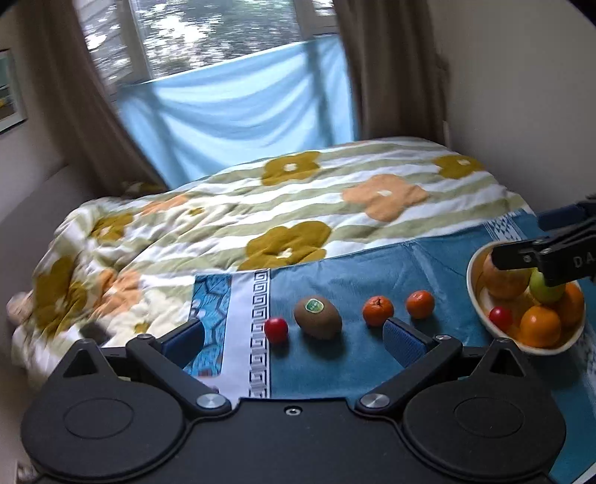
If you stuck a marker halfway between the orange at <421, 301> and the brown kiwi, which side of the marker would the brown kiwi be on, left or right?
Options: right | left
left
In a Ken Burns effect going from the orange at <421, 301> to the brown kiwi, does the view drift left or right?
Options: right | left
left
